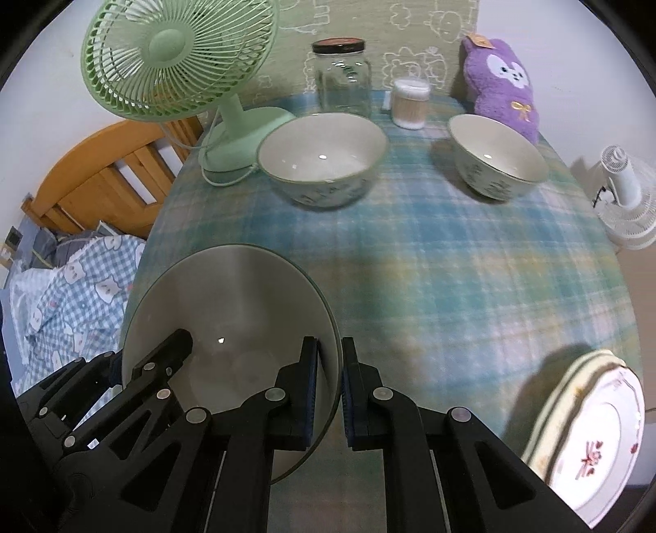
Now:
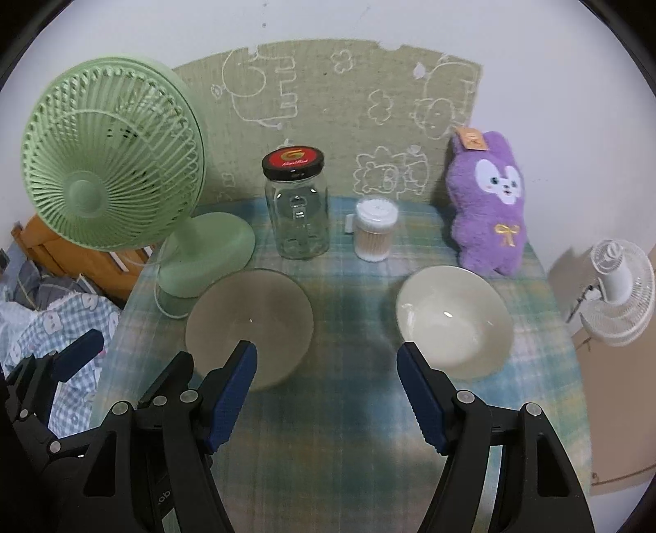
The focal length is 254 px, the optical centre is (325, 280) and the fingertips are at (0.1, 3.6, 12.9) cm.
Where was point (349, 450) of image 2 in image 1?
[434, 265]
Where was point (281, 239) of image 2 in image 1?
[330, 108]
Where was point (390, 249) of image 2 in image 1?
[425, 121]
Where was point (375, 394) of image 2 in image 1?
[445, 215]
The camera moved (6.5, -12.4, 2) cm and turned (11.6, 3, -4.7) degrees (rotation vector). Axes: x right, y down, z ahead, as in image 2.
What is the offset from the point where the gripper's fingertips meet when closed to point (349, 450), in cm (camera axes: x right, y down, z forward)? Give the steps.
Same point in image 1: (434, 265)
Lens distortion: too large to triangulate
Depth ≈ 20.0 cm
Right of the camera ≈ 2.2 cm
Down from the camera ≈ 16.1 cm
From the fingertips = (right, down, depth) − fingertips = (2.2, 16.1, 20.0) − (0.1, 3.6, 12.9) = (2.1, 12.5, 7.1) cm
Between the fingers? no
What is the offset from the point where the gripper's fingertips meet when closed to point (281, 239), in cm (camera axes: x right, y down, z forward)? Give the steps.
Same point in image 1: (330, 108)
Lens distortion: too large to triangulate
Depth ≈ 31.8 cm
Right of the camera ≈ -5.7 cm
Down from the camera ≈ -5.3 cm
From the fingertips = (right, down, depth) − fingertips = (-5.7, -5.3, 31.8) − (0.1, 3.6, 12.9) = (-5.8, -8.9, 18.9) cm
Between the fingers? no
